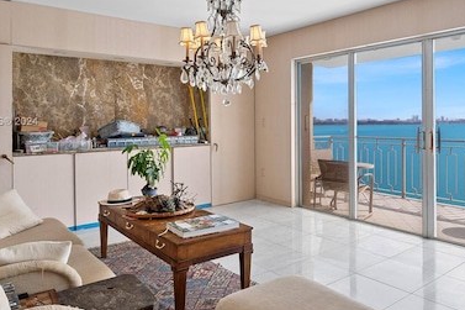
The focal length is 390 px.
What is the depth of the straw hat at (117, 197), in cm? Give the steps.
Edges: (106, 198), (132, 197)
Physical size ≈ 23.8 cm
Size in the image = sqrt((132 - 106)^2 + (198 - 197)^2) = 26 px
Depth = focal length * physical size / size in the image = 390 * 23.8 / 26 = 357.0 cm
